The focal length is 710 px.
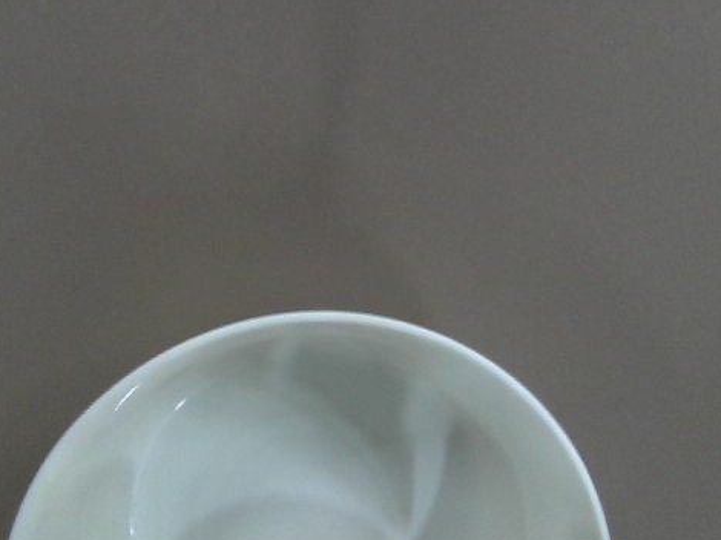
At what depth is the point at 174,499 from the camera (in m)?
0.172

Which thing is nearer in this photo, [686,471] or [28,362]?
[28,362]

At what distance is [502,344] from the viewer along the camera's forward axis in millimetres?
186

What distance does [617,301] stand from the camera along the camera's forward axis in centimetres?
19.0

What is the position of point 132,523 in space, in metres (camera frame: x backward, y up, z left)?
(-0.169, -0.061, 0.055)

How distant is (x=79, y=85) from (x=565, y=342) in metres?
0.137

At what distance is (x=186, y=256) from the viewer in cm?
17.3

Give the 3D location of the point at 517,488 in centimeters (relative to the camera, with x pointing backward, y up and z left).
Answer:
(-17.7, -5.3, -3.8)

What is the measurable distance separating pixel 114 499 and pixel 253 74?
107mm

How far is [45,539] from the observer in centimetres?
15.6

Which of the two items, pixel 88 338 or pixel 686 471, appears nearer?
pixel 88 338

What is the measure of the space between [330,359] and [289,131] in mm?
57

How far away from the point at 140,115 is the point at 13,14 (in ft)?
0.123

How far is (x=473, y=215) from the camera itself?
0.183 meters

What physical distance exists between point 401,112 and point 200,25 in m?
0.053

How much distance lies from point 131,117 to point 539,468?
0.130m

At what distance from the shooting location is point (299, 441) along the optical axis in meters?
0.176

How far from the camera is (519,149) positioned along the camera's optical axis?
0.183 metres

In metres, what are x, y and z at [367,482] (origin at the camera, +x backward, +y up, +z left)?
(-0.179, -0.053, -0.002)

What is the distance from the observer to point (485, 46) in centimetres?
18.0
